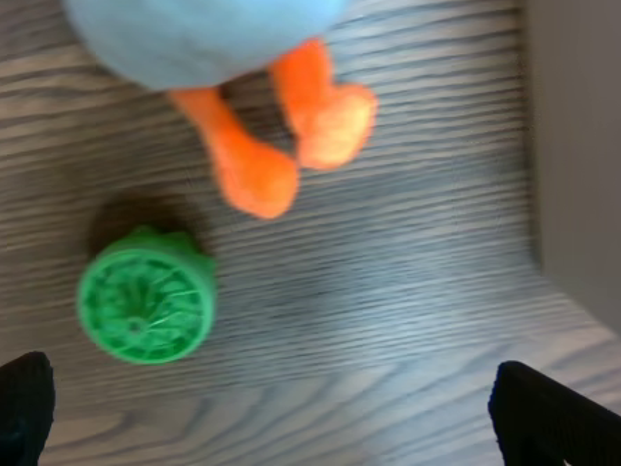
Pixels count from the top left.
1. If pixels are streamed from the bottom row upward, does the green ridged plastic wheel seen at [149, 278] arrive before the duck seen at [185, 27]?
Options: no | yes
yes
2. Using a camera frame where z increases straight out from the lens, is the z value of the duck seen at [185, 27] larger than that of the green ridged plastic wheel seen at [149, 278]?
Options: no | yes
no
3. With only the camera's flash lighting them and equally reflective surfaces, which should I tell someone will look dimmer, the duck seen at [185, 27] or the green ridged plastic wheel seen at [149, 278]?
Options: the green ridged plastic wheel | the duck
the green ridged plastic wheel
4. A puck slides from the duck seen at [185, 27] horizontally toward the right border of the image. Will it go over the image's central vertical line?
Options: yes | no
yes
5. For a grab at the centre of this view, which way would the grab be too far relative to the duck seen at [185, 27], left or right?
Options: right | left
right
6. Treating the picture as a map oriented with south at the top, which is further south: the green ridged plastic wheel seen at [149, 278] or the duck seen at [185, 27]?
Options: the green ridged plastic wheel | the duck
the duck
